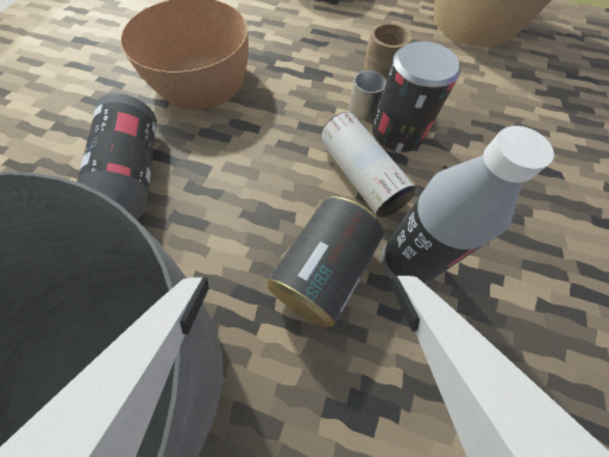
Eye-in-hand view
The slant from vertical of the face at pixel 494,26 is 16°.
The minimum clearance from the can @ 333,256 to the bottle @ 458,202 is 9 mm.
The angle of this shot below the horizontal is 64°.
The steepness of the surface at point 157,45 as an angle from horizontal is 73°.
